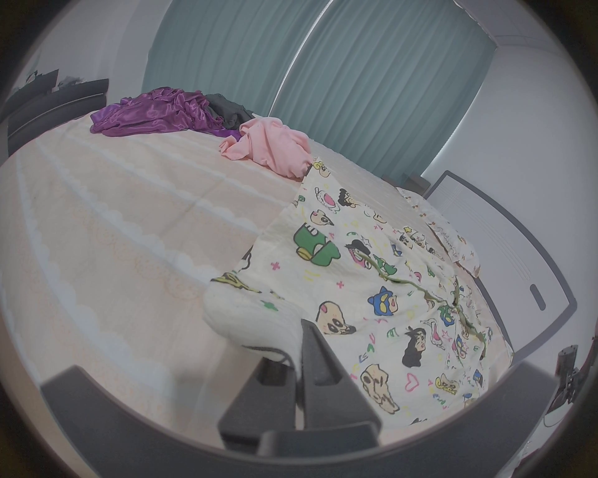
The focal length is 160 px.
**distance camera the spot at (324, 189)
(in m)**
about 0.315 m

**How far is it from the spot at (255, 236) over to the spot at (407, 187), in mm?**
about 1830 mm

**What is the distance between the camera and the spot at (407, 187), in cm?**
about 144.4 cm

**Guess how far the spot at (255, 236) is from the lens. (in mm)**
about 166 mm

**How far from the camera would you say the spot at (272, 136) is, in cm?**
about 28.7 cm

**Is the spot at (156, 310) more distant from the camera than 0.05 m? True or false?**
true

